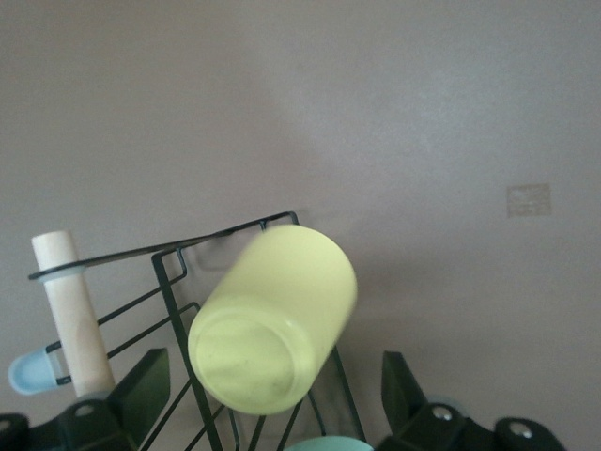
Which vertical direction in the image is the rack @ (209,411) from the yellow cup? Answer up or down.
Down.
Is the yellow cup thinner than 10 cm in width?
Yes.
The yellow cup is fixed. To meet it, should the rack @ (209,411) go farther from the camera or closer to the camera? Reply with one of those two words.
Closer.
